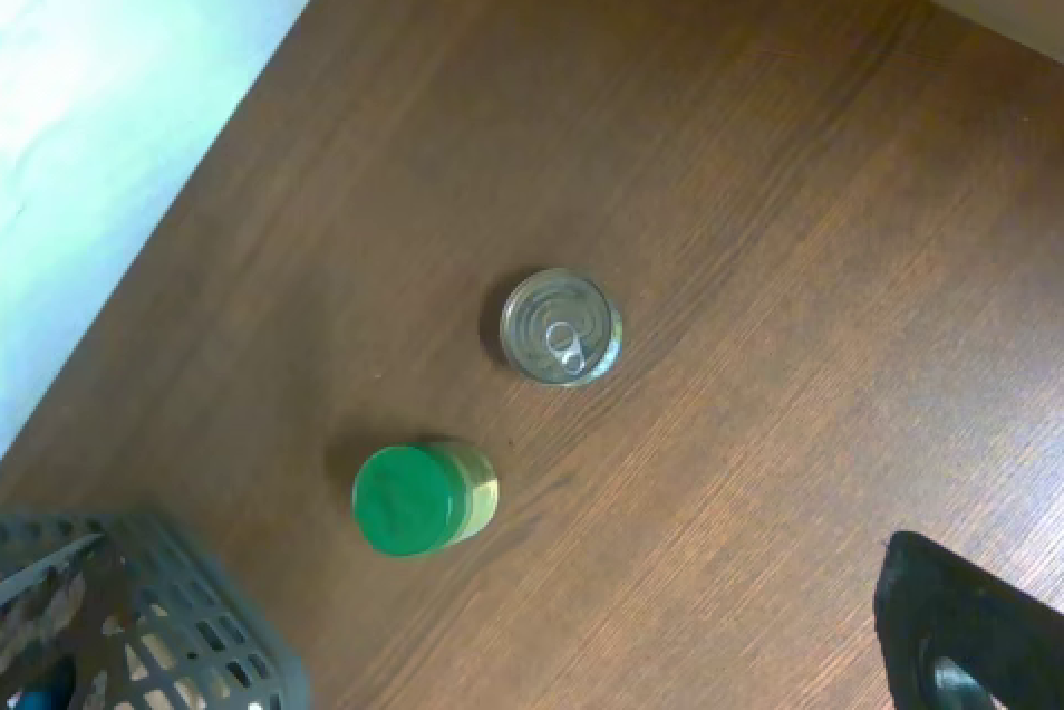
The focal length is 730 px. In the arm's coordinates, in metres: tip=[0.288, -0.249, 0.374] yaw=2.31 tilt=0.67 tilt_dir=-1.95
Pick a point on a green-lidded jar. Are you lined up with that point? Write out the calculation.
Green-lidded jar: pixel (422, 490)
Going straight down, the gripper lands at: (710, 458)
Error right in the image: about -0.157 m
Error up in the image: about -0.018 m
Image right, in the arm's axes = (cos(yaw), sin(yaw)) = (cos(2.31), sin(2.31)) = (-0.674, 0.739)
Image up, in the arm's axes = (-sin(yaw), cos(yaw)) = (-0.739, -0.674)
Move = error right * image right + error up * image up = -0.157 * (-0.674, 0.739) + (-0.018) * (-0.739, -0.674) = (0.119, -0.104) m
Goal = tip + move = (0.288, -0.249) + (0.119, -0.104) = (0.407, -0.353) m
Length of the move = sqrt(0.119^2 + (-0.104)^2) = 0.158 m
Lined up (within 0.02 m)? 0.158 >= 0.02, so no
